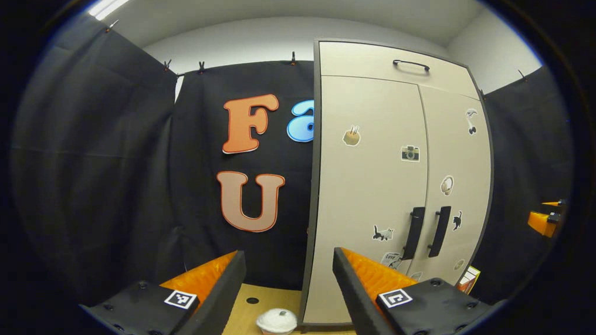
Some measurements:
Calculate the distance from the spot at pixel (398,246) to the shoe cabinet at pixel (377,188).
approximately 18.6 cm

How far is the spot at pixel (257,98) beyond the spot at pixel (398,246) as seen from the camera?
approximately 57.3 cm

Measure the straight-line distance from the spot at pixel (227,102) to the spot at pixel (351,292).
approximately 108.6 cm

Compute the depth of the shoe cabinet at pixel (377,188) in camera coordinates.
approximately 39.1 cm

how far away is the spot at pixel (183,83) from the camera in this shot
approximately 91.7 cm

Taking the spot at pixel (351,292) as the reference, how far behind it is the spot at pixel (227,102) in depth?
approximately 86.2 cm

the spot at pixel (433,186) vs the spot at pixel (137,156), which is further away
the spot at pixel (137,156)

